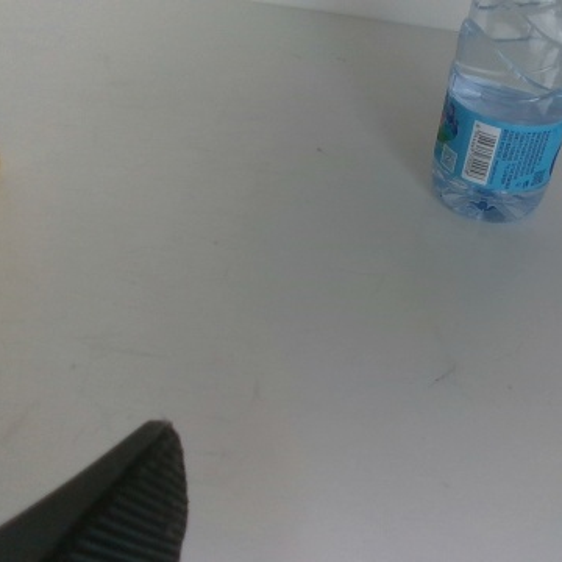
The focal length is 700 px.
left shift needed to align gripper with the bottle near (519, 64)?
no

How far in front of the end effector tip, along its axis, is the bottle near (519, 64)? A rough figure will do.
I'd say 0.25 m.

